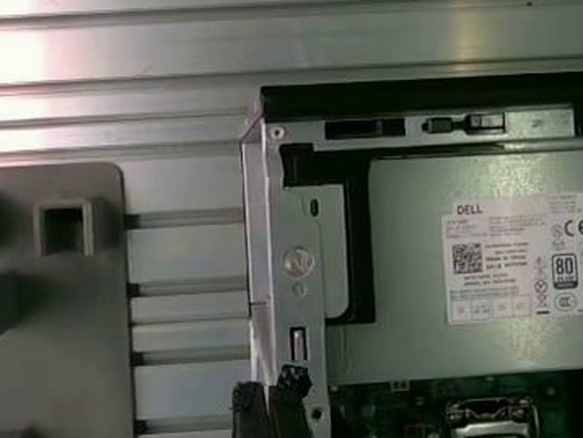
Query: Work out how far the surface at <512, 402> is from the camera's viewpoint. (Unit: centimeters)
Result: 38.1
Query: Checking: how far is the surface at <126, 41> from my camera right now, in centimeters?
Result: 36.3
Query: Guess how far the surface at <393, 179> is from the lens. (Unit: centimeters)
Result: 22.3
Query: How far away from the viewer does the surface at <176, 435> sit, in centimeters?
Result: 37.8
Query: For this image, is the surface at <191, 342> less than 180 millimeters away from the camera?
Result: no
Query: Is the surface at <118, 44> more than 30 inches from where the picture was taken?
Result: no
